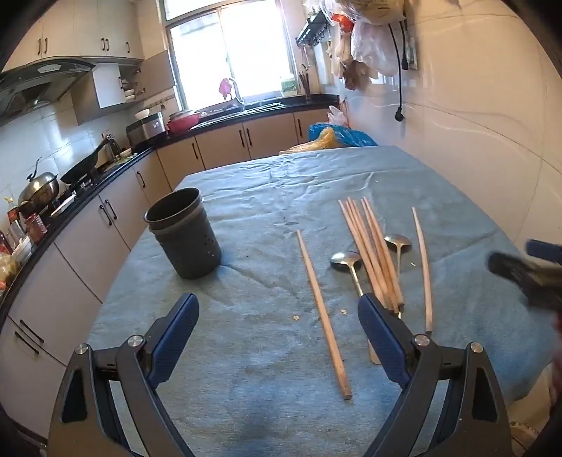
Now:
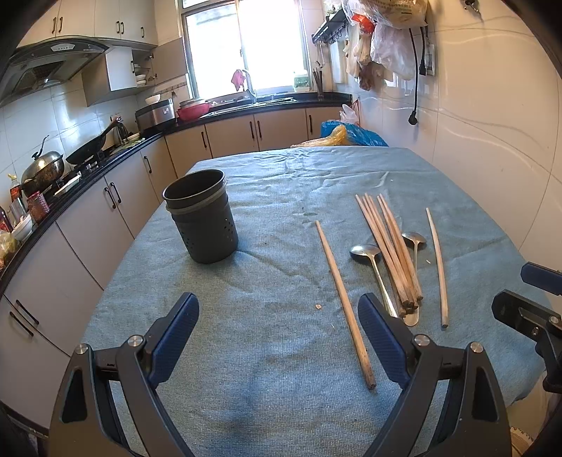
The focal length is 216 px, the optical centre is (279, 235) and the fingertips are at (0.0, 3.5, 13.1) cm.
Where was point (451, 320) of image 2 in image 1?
[436, 325]
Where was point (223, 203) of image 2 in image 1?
[201, 220]
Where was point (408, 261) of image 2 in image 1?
[390, 266]
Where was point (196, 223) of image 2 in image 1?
[177, 241]
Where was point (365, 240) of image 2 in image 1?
[346, 246]
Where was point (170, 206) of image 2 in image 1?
[152, 227]
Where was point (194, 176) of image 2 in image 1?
[173, 196]
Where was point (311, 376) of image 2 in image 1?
[287, 386]
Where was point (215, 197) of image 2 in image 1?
[193, 215]
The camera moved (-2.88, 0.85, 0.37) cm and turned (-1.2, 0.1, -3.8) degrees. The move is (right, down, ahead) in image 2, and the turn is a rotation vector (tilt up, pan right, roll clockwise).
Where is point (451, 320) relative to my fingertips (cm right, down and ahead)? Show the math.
Match in image 1: (436, 325)
Lens distortion: too large to triangulate
Depth by eye ≈ 16.1 cm
Right of the camera ≈ 18.3 cm
Down from the camera ≈ 9.0 cm
From the fingertips = (right, down, depth) - fingertips = (18.3, 9.0, 16.1) - (0.0, 3.5, 13.1) = (18.3, 5.5, 3.0) cm
If I closed now, would that point be between the fingertips? no
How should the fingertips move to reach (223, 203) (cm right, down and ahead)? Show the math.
Match in image 1: (201, 220)
Lens distortion: too large to triangulate
Depth by eye ≈ 24.5 cm
Right of the camera ≈ -6.5 cm
Down from the camera ≈ -3.8 cm
From the fingertips = (right, down, depth) - fingertips = (-6.5, -3.8, 24.5) - (0.0, 3.5, 13.1) = (-6.5, -7.3, 11.4) cm
If I closed now, would that point be between the fingertips? no
